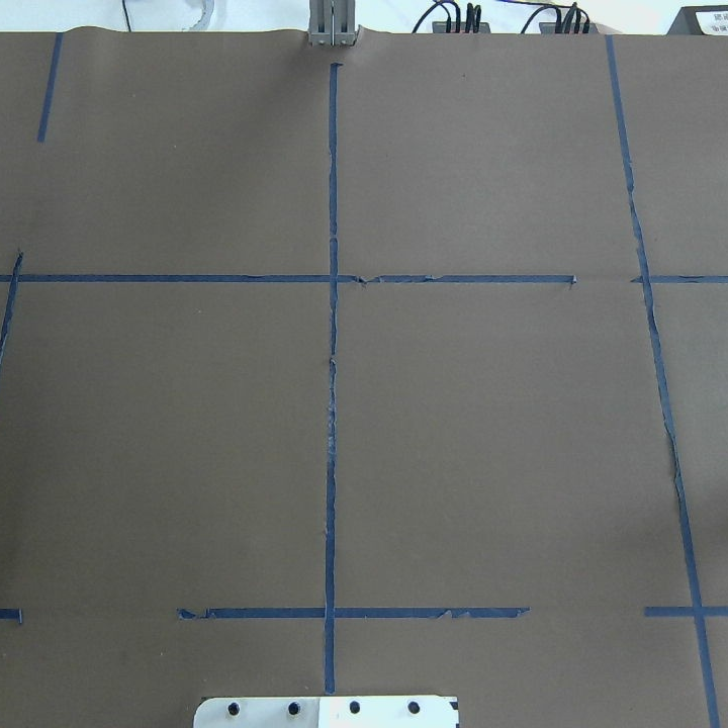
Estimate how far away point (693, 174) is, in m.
0.956
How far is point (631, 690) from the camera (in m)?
0.733
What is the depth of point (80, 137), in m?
0.968
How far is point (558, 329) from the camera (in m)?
0.877
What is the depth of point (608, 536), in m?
0.787
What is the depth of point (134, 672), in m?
0.732
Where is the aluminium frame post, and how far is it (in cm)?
(331, 22), 99.2 cm
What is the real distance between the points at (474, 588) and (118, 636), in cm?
38.4
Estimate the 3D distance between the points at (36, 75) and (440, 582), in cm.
88.8
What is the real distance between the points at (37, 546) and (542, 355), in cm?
62.6
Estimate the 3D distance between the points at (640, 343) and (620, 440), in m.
0.129
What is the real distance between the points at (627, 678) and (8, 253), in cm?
88.5
